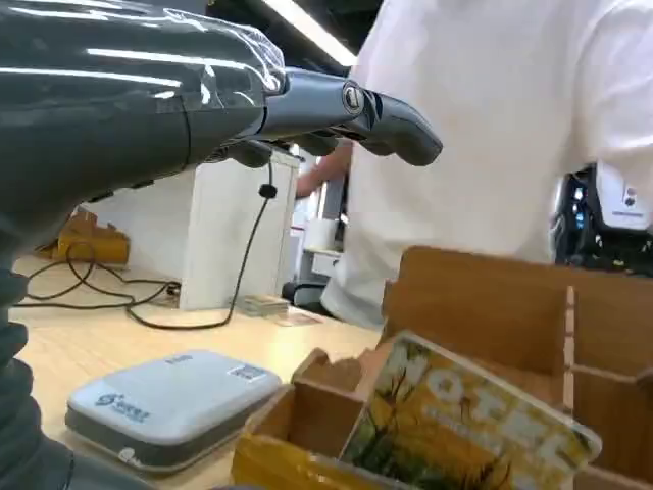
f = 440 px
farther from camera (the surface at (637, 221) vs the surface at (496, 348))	the surface at (637, 221)
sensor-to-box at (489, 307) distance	24.8 centimeters
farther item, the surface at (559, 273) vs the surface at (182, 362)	the surface at (182, 362)
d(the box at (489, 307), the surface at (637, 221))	210.3 centimeters
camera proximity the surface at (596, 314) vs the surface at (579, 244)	the surface at (596, 314)
